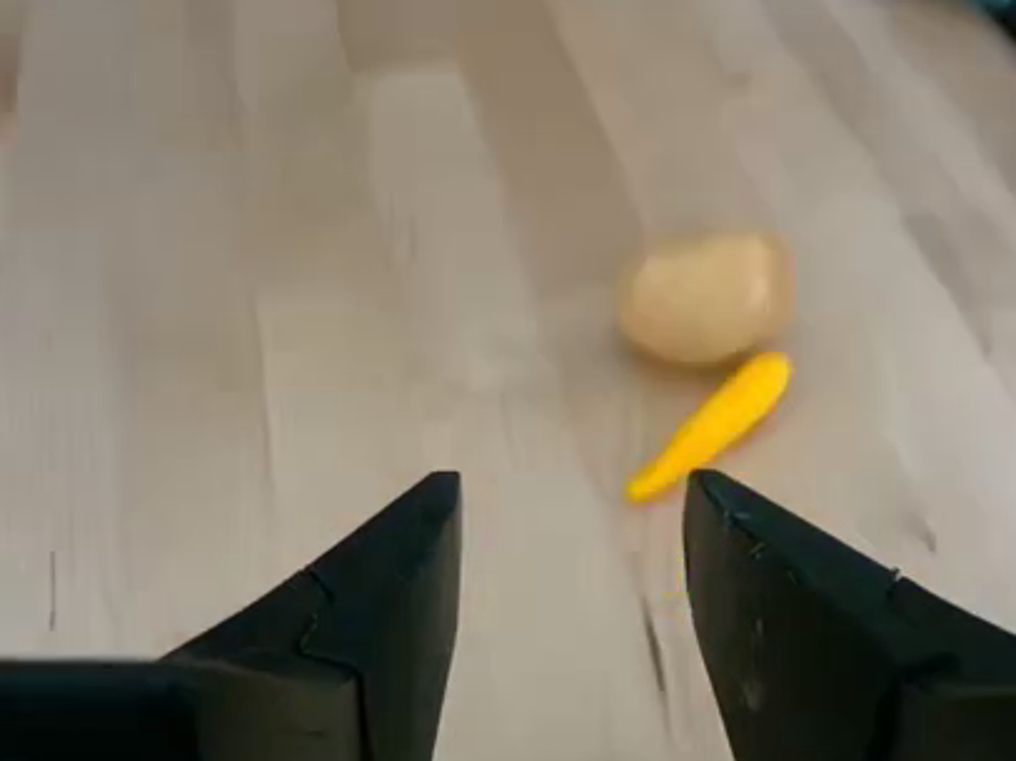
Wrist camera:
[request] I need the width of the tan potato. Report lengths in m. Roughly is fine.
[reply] I'd say 0.04 meters.
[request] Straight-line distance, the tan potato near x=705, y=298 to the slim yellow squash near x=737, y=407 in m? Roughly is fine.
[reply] About 0.03 meters, straight-line.
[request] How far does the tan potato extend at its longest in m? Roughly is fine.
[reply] Roughly 0.05 meters.
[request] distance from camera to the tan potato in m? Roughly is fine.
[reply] Maybe 0.24 meters.
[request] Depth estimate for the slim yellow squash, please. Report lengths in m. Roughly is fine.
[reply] 0.24 meters.
